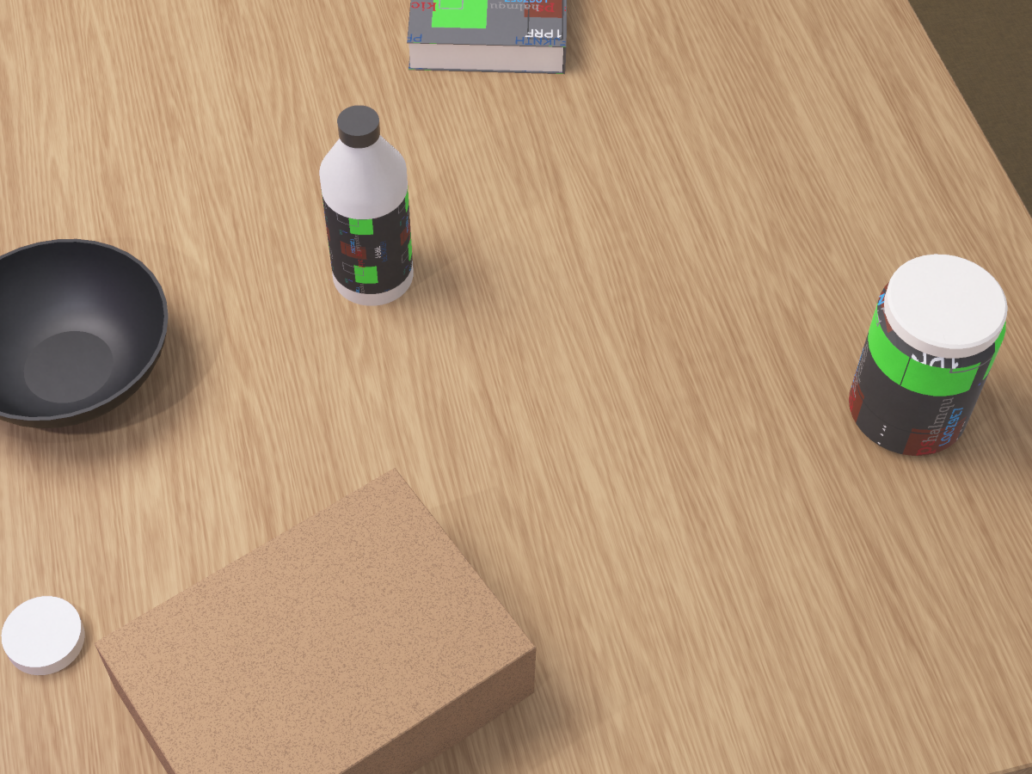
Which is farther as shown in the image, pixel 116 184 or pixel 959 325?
pixel 116 184

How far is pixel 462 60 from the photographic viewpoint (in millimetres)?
1442

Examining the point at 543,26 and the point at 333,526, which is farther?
the point at 543,26

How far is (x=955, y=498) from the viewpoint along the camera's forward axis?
3.960 ft

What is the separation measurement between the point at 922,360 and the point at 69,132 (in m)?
0.741

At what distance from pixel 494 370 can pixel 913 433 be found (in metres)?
0.317

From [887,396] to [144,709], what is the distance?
0.555 m

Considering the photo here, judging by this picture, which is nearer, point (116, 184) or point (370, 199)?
point (370, 199)

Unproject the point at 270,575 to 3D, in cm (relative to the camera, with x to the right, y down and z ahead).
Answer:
(-16.1, 12.4, 108.4)

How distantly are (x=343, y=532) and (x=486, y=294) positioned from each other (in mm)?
283

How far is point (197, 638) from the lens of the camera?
1058 mm

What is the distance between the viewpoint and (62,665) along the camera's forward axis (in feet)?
3.669

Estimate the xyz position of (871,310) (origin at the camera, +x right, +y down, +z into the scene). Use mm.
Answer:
(281, -60, 1304)

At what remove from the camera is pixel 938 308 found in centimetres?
113.3

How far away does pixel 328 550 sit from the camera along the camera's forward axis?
1095 millimetres

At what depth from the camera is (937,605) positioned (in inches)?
45.55

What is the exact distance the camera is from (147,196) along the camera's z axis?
1.364m
